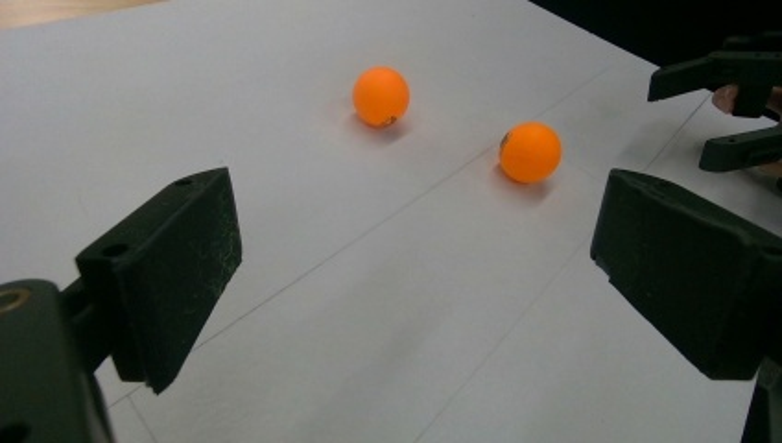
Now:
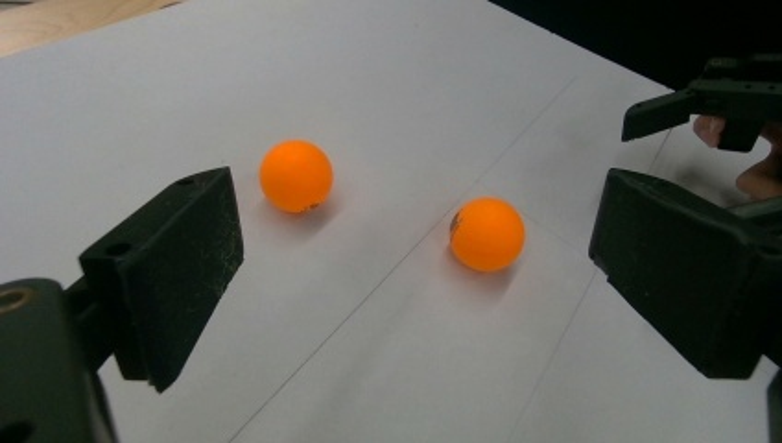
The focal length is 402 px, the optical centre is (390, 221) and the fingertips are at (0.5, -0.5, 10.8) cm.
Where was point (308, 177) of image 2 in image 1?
[391, 94]
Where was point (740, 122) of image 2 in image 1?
[751, 89]
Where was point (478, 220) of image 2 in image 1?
[525, 134]
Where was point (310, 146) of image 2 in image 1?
[394, 72]
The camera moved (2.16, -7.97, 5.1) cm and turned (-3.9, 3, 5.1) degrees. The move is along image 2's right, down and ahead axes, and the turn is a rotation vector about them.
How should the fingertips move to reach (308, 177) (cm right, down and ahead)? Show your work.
Match in image 1: (391, 94)
Lens distortion: small
Corrected for the turn = (391, 94) rotated by (3.9, -3, -5.1) degrees = (357, 64)
Disparity in y = 64 - 177 = -113 px
Pixels from centre = 64 - 221 = -157 px
Depth = (focal length * move down - pixels from centre * move ahead) / disparity = (402 * (-7.97) - (-157) * 5.1) / (-113) = (-3203.94 - (-800.7)) / (-113) = -2403.24 / (-113) = 21.3 cm
Right of the camera = (x - centre x) * depth / focal length = (308 - 390) * 21.3 / 402 = -4.3 cm
Down from the camera = (y - centre y) * depth / focal length = (177 - 221) * 21.3 / 402 = -2.3 cm
Offset = (right, down, depth) - fingertips = (-4.3, -2.3, 21.3) - (0.5, -0.5, 10.8) = (-4.8, -1.8, 10.5) cm
Between the fingers? no
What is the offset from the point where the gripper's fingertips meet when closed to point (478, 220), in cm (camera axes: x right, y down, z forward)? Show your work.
Match in image 1: (525, 134)
Lens distortion: small
Corrected for the turn = (525, 134) rotated by (3.9, -3, -5.1) degrees = (495, 96)
Disparity in y = 96 - 220 = -124 px
Pixels from centre = 96 - 221 = -125 px
Depth = (focal length * move down - pixels from centre * move ahead) / disparity = (402 * (-7.97) - (-125) * 5.1) / (-124) = (-3203.94 - (-637.5)) / (-124) = -2566.44 / (-124) = 20.7 cm
Right of the camera = (x - centre x) * depth / focal length = (478 - 390) * 20.7 / 402 = 4.5 cm
Down from the camera = (y - centre y) * depth / focal length = (220 - 221) * 20.7 / 402 = -0.1 cm
Offset = (right, down, depth) - fingertips = (4.5, -0.1, 20.7) - (0.5, -0.5, 10.8) = (4.0, 0.4, 9.9) cm
Between the fingers? no
